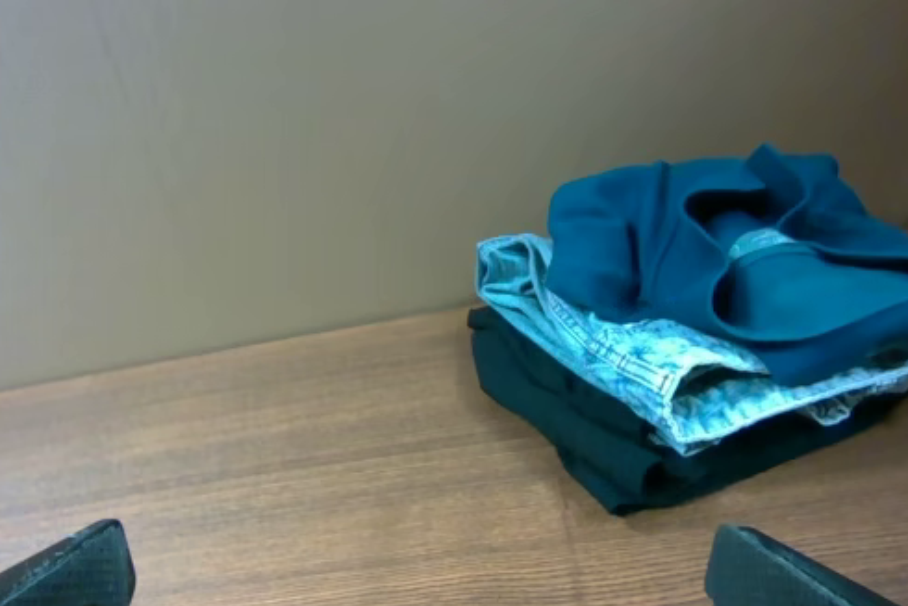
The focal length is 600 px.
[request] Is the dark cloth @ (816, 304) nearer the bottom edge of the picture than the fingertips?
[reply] no
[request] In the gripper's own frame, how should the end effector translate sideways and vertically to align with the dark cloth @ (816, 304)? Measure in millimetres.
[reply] 196mm right, 44mm down
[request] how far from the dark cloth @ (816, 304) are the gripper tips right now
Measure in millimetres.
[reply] roughly 294mm
